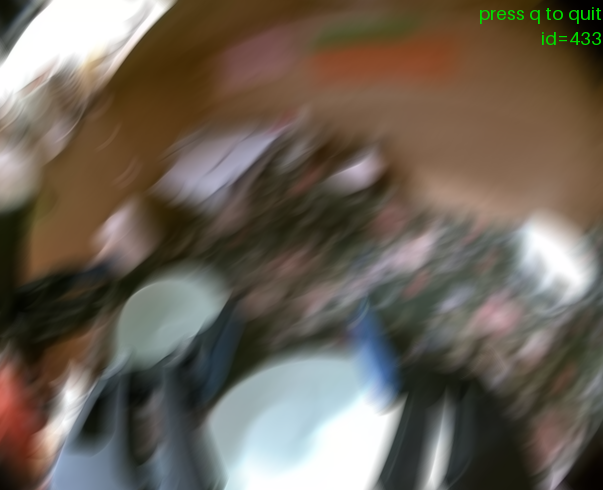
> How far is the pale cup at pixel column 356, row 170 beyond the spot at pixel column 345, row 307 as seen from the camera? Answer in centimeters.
3.9
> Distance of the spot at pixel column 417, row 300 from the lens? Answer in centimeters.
22.5
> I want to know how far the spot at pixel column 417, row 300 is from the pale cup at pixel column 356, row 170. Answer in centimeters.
17.9
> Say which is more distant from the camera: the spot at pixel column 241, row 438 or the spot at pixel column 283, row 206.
spot at pixel column 283, row 206
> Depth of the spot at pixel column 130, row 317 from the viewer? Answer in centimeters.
21.9
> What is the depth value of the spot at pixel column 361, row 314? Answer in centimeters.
10.1
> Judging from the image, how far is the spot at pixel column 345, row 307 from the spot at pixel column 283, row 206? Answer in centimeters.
15.2
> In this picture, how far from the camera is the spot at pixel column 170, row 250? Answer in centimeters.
34.5
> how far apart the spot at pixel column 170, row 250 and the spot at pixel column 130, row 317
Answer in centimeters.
15.0
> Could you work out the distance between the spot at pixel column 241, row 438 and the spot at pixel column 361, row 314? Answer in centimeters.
15.8
